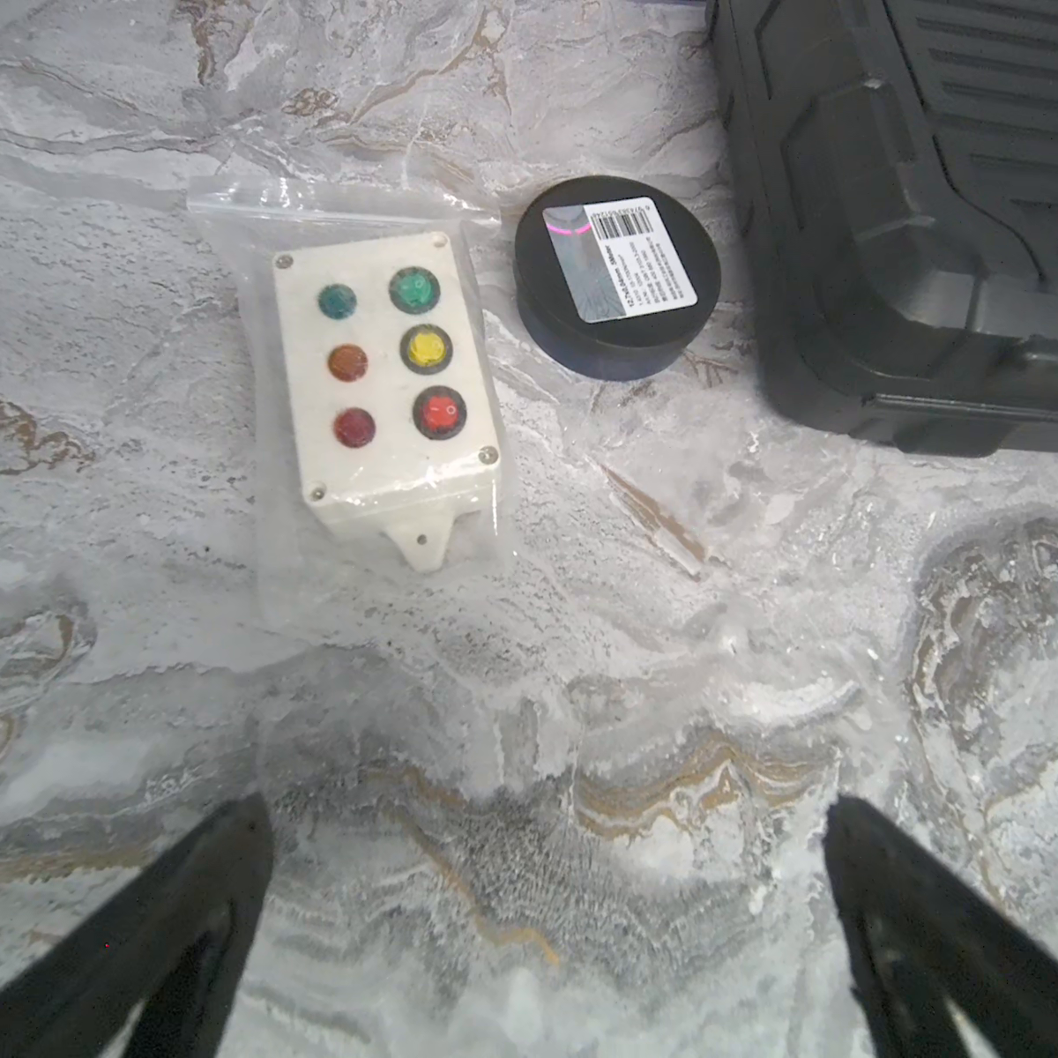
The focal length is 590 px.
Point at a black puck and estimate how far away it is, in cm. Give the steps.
Location: (616, 306)
Edges: (516, 278), (719, 278)
Size in pixels = 719 - 516 = 203 px
Actual size ≈ 8.1 cm
Distance = focal length * actual size / size in pixels = 590 * 8.1 / 203 = 23.5 cm
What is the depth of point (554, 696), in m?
0.188
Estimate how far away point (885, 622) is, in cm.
21.1
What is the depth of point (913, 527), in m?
0.228
